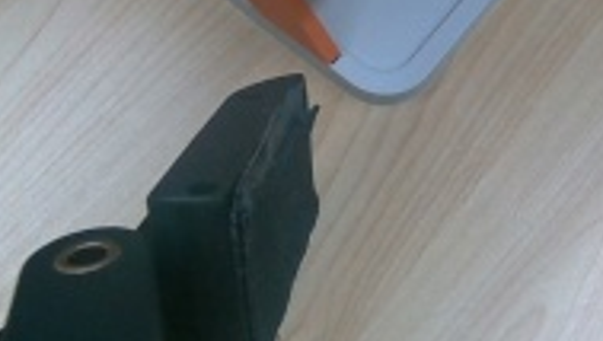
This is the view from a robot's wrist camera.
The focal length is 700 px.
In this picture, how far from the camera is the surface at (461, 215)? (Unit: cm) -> 26.1cm
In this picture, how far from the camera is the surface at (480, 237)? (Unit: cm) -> 25.9cm
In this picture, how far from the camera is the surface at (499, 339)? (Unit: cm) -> 25.0cm
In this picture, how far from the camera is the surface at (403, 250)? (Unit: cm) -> 26.0cm
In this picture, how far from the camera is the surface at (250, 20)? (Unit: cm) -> 28.4cm
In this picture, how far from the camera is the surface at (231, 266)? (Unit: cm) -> 8.1cm
